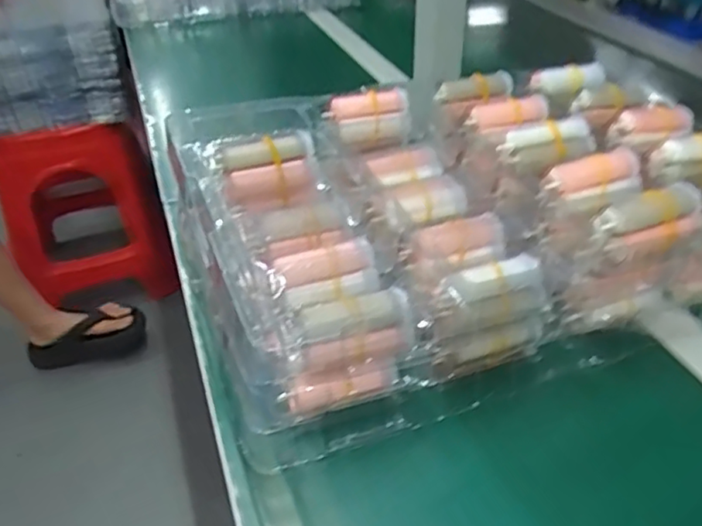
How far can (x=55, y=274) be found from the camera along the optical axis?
1.12m

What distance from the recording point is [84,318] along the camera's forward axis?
1107mm

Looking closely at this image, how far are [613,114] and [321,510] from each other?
36.4 centimetres

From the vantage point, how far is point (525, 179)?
1.406ft

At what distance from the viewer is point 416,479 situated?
38.8 centimetres

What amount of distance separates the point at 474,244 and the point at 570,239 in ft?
0.21

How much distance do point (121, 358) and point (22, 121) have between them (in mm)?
454

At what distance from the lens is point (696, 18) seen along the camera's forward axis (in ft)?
4.16

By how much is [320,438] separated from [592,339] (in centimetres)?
18.8

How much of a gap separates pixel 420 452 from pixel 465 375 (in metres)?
0.06

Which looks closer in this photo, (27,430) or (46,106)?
(46,106)

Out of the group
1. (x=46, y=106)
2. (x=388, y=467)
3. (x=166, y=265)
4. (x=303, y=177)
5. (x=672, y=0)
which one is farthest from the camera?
(x=672, y=0)

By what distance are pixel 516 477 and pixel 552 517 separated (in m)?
0.04

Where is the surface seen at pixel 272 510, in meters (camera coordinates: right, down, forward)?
(-0.045, 0.144, 0.365)

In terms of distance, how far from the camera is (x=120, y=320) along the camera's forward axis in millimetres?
1121

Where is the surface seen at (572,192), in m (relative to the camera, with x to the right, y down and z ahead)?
(0.142, -0.045, 0.387)

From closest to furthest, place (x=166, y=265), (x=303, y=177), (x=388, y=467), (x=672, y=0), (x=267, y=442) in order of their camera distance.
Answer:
(x=267, y=442) < (x=388, y=467) < (x=303, y=177) < (x=166, y=265) < (x=672, y=0)

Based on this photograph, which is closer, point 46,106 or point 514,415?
point 514,415

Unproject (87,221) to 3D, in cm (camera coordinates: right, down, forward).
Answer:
(-50.4, -8.0, 123.0)

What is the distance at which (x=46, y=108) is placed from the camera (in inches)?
33.95

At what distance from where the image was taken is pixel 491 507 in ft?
1.33

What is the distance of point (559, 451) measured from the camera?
406mm

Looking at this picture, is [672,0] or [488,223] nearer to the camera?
[488,223]
